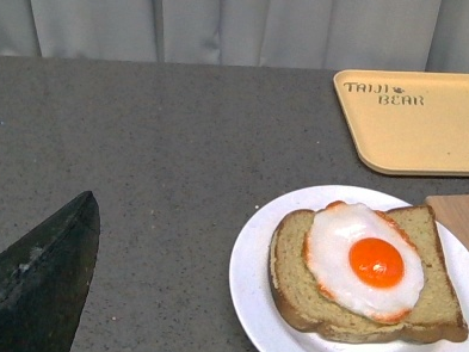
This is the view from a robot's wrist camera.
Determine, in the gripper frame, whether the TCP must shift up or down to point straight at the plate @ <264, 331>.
down

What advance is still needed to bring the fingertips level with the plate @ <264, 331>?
0.138 m

